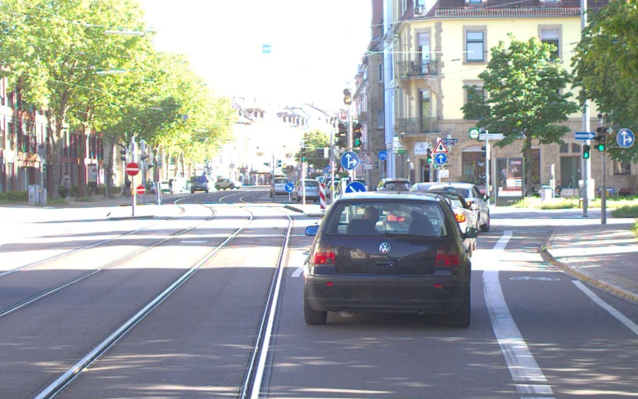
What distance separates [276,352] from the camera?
1539 centimetres

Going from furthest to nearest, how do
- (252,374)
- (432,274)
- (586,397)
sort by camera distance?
(432,274) → (252,374) → (586,397)

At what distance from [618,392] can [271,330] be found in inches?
222

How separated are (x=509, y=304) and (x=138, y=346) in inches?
260

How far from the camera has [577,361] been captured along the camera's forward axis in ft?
48.0

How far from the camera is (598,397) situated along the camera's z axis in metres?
12.2

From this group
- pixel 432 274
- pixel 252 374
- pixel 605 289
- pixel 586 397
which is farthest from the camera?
pixel 605 289

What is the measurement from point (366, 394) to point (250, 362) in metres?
2.26

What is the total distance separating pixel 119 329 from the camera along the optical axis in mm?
17512

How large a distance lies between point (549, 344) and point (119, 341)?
160 inches

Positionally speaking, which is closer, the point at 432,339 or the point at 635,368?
the point at 635,368

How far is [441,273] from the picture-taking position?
16.8 m

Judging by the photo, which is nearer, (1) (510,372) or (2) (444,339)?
(1) (510,372)

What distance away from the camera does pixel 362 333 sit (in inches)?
668

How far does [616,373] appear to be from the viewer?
539 inches

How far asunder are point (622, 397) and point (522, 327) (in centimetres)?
554

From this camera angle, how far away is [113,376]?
44.3 ft

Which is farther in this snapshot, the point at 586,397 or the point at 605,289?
the point at 605,289

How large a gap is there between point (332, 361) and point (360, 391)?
1.96m

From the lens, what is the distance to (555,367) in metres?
14.1

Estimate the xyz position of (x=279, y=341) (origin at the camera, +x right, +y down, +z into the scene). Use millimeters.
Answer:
(-380, 1350, 16583)

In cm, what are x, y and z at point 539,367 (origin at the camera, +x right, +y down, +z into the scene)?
(182, 137, 1419)

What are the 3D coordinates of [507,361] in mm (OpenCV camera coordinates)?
(1584, 1351, 14500)
